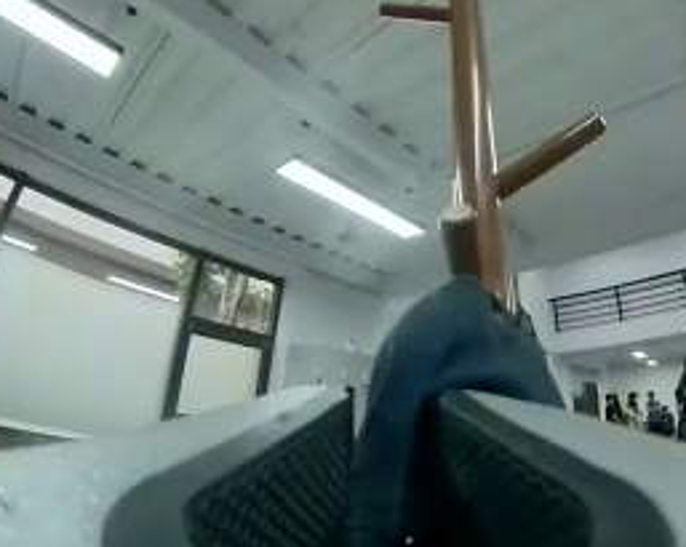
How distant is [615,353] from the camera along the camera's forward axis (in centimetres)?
697.1

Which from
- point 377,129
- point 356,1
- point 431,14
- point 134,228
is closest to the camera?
point 431,14

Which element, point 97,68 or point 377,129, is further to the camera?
point 377,129

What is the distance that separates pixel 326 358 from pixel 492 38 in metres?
2.93

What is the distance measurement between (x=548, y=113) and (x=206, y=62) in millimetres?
1989

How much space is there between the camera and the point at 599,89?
5.829 feet

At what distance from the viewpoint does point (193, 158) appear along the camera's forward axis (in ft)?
9.65

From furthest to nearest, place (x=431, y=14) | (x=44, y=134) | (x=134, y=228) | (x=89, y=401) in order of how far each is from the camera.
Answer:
(x=134, y=228), (x=89, y=401), (x=44, y=134), (x=431, y=14)

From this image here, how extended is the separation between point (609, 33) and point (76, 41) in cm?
246.7

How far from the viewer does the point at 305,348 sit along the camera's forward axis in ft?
12.26

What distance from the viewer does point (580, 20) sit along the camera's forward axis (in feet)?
4.59

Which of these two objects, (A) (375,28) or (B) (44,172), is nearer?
(A) (375,28)

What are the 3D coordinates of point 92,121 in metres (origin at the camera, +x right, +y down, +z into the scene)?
(-1.836, -1.006, 2.574)

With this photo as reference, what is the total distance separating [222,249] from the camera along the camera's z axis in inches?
153.70

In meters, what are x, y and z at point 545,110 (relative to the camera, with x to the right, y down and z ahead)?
(1.172, -0.917, 2.008)

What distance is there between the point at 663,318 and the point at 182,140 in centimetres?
805.3

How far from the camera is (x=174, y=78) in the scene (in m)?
2.12

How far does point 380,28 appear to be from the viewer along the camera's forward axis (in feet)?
5.41

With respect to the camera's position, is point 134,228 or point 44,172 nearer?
point 44,172

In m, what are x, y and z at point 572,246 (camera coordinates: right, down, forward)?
(2.092, -0.183, 3.339)

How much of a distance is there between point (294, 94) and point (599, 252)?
2.94 meters

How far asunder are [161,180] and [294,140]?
142.0cm

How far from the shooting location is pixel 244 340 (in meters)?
4.01
